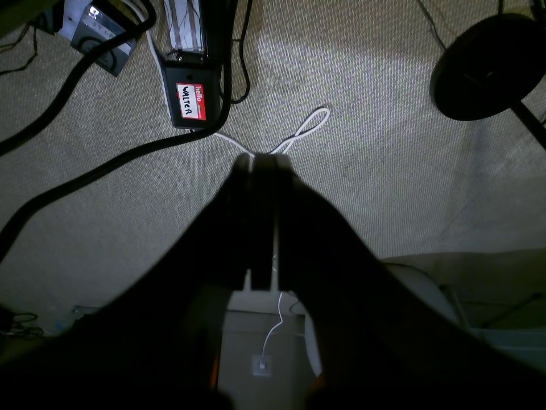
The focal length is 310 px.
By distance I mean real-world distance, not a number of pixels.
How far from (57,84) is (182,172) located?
322 millimetres

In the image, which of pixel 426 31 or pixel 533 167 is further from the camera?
pixel 533 167

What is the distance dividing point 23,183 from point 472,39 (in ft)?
3.636

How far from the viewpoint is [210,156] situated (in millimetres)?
784

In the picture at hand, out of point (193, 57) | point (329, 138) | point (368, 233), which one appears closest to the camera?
point (193, 57)

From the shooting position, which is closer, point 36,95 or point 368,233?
point 36,95

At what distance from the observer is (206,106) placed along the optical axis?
61.9 centimetres

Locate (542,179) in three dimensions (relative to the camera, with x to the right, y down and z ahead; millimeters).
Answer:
(746, -70, 869)

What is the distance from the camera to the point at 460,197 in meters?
0.916

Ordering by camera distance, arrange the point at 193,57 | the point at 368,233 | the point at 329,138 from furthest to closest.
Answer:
the point at 368,233 > the point at 329,138 > the point at 193,57

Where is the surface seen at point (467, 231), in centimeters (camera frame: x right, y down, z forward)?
(64.2, 8.7, 103.5)

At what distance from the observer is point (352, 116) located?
27.98 inches

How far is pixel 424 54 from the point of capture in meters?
0.612

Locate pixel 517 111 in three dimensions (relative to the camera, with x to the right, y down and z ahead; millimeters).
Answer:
(522, -199, 670)

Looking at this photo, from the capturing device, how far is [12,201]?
883 millimetres

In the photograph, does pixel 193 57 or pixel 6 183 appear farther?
pixel 6 183

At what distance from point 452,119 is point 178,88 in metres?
0.588

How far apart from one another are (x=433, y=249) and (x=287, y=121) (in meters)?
0.743

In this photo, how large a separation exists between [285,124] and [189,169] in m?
0.279

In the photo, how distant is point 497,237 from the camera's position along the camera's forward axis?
1.067 m

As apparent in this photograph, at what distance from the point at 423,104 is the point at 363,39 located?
211mm

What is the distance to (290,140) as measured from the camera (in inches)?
29.71

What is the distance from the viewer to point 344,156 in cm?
79.5
